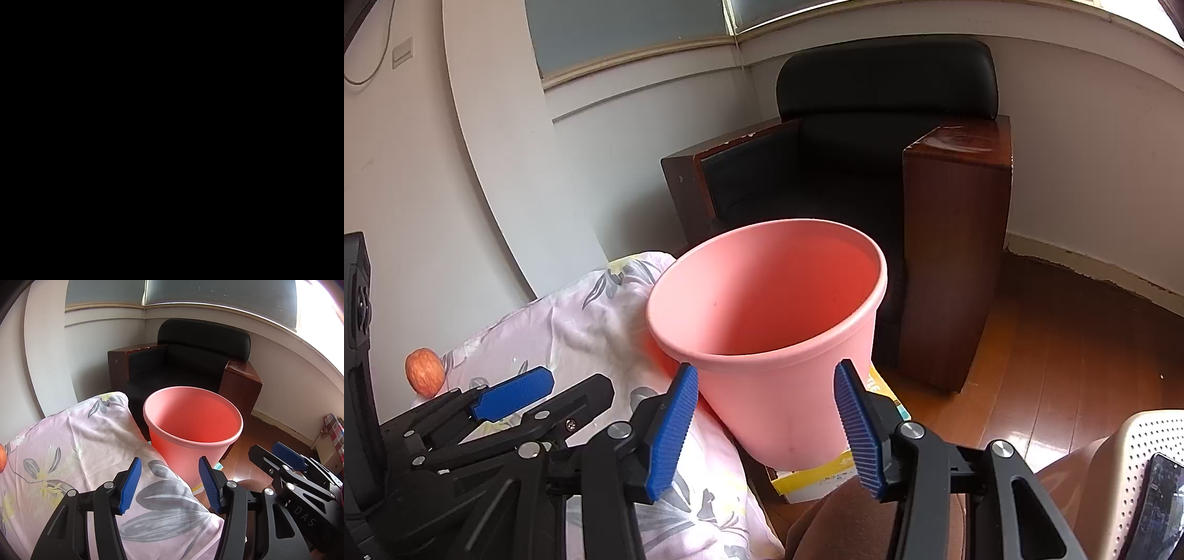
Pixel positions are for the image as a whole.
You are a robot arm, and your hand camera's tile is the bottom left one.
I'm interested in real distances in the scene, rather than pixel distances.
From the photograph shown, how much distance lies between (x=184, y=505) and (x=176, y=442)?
0.095m

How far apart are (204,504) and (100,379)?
4.319ft

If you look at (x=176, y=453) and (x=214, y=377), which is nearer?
(x=176, y=453)

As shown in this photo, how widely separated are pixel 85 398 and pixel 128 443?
1.118 metres

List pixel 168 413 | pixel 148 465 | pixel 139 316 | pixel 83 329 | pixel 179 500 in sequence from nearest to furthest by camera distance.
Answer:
pixel 179 500, pixel 148 465, pixel 168 413, pixel 83 329, pixel 139 316

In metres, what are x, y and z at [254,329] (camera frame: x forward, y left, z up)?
(0.710, -0.689, 0.807)

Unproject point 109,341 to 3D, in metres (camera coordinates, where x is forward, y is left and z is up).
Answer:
(0.962, 0.579, 0.800)

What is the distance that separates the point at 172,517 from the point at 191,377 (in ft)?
2.883

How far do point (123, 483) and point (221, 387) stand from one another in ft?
1.807

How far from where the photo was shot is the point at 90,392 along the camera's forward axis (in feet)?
3.463

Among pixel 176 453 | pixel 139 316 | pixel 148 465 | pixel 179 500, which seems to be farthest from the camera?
pixel 139 316

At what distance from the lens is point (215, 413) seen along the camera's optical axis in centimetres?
36.1

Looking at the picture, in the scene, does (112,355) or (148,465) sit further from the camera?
(112,355)

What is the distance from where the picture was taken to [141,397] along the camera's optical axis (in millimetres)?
720

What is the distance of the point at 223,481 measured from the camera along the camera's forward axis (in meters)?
0.079

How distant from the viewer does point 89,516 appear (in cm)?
13.0

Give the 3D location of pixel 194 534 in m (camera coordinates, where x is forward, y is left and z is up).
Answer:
(0.124, -0.029, -0.136)

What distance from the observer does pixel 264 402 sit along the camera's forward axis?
1075 millimetres

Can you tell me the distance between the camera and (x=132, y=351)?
0.682 meters

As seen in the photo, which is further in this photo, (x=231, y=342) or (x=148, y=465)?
(x=231, y=342)

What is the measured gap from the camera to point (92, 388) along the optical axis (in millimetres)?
1062

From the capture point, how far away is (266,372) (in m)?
0.891

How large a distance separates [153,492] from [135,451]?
8.1cm
